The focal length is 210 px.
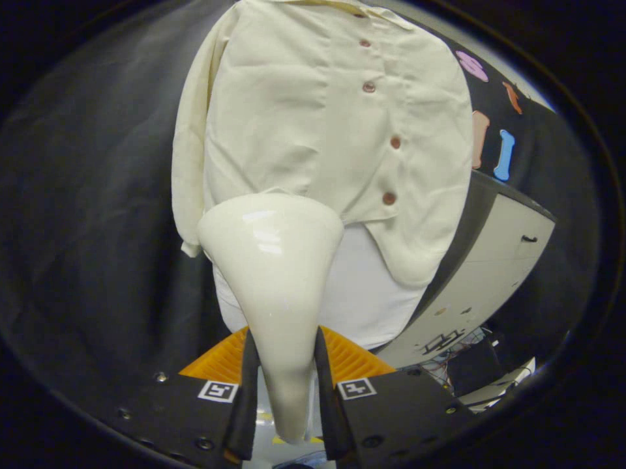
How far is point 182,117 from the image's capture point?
192 mm

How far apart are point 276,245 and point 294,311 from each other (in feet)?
0.160

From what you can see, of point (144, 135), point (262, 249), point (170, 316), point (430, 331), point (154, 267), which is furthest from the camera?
point (430, 331)

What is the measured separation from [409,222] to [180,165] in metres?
0.310

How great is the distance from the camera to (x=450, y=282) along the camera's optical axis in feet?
1.133

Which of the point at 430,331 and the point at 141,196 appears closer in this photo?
the point at 141,196

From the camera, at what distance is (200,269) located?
0.444 m

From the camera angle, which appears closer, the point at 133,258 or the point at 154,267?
the point at 133,258

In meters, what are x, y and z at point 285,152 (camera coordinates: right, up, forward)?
(-0.028, 0.105, 0.221)

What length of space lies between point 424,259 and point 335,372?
25.5 centimetres

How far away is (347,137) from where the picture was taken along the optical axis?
21.6 centimetres

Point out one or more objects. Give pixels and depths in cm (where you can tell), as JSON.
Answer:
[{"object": "garment steamer", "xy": [272, 274], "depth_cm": 12.9}, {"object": "black cloth wall", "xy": [82, 215]}, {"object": "brown buttons", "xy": [388, 199], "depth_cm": 24.7}, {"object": "cream button-up shirt", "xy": [323, 130], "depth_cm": 21.3}]

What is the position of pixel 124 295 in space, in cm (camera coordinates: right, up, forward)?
(-38.6, -14.3, 29.6)

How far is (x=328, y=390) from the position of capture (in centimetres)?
6.7

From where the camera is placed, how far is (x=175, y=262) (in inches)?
16.01

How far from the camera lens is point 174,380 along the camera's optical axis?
0.055 metres

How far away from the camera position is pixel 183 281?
16.65 inches

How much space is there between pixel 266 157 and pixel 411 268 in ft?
0.851
